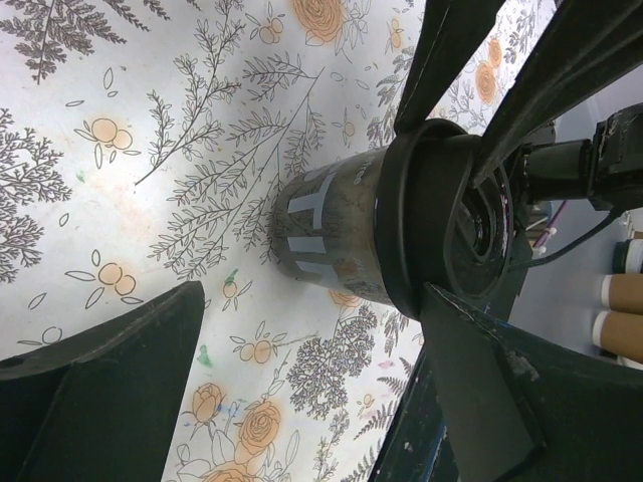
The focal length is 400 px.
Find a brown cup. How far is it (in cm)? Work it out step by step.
Position in the image: (617, 331)
Edge pixels: (617, 312), (617, 353)
Size in pixels = 353 - 312 = 41 px
Real size ≈ 6.8 cm
Distance from the camera = focal length × real size / size in pixels = 400 × 6.8 / 41 = 66.3 cm
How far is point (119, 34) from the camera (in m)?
0.167
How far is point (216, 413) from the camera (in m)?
0.202
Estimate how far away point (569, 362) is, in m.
0.076
